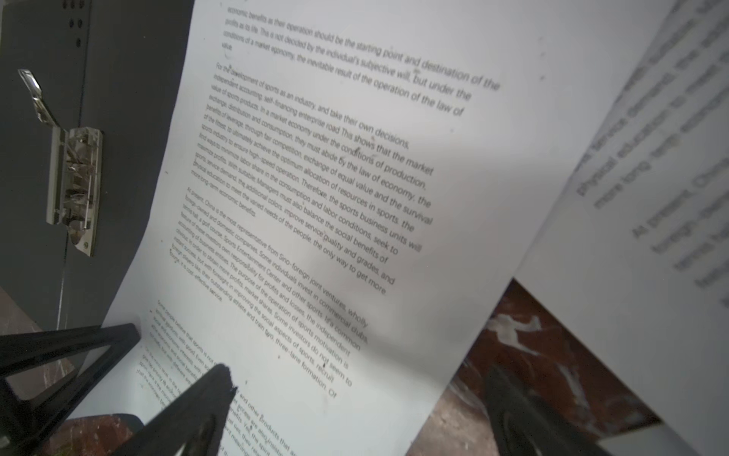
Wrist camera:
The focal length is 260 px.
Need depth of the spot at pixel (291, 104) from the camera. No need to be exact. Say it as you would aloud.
thirteen centimetres
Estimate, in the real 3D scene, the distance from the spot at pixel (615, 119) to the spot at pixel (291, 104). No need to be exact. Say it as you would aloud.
thirteen centimetres
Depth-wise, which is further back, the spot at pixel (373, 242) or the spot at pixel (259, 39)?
the spot at pixel (259, 39)
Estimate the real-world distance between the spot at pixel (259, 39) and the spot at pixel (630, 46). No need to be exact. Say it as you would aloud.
fifteen centimetres
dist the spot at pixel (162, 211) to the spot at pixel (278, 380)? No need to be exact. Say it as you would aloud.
thirteen centimetres
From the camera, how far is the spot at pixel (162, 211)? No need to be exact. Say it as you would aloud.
eighteen centimetres
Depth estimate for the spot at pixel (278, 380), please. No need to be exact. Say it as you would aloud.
fourteen centimetres
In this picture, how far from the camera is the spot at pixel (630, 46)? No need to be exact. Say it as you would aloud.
eight centimetres
